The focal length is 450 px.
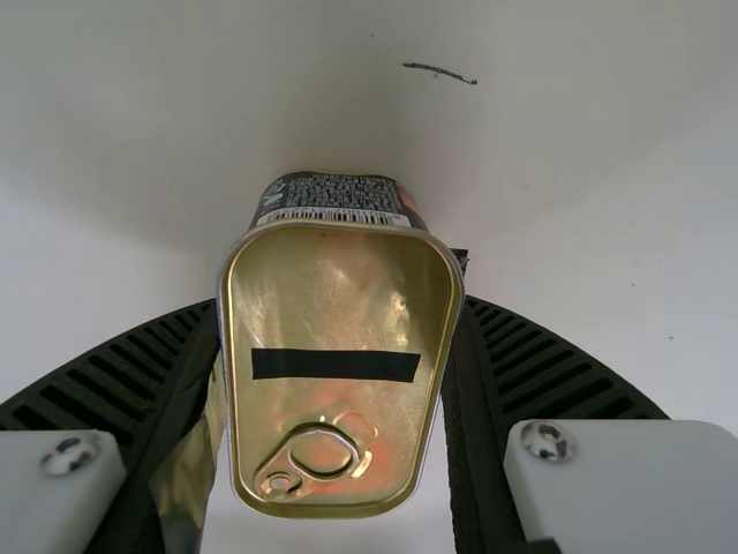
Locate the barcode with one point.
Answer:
[334,216]

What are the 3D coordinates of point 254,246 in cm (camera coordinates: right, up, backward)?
(-2.4, 0.5, -9.6)

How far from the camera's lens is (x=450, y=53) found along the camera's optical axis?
0.424ft

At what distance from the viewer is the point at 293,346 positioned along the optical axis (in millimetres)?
105

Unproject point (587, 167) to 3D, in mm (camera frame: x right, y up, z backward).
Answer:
(72, 34, -148)

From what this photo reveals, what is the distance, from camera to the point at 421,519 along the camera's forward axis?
21.9cm

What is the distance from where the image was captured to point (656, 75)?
138mm

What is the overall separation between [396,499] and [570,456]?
7.8 centimetres

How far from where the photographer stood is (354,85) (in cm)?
13.1

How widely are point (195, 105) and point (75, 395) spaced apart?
0.281ft

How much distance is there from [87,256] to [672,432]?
0.532 ft

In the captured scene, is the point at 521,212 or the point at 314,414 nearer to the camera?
the point at 314,414

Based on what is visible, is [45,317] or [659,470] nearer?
[659,470]

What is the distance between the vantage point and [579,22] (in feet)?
0.423

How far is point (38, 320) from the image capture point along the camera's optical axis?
15.5cm

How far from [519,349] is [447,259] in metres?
0.025

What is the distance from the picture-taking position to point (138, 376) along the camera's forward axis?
0.089m

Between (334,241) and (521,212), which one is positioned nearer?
(334,241)
